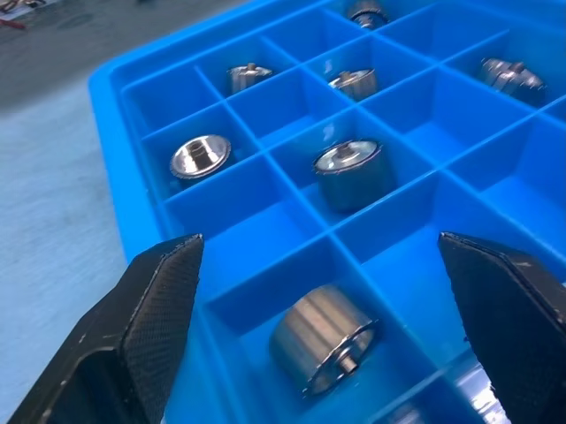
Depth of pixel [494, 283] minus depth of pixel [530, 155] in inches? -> -3.2 in
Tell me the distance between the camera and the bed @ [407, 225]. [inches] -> I can't spot any bed.
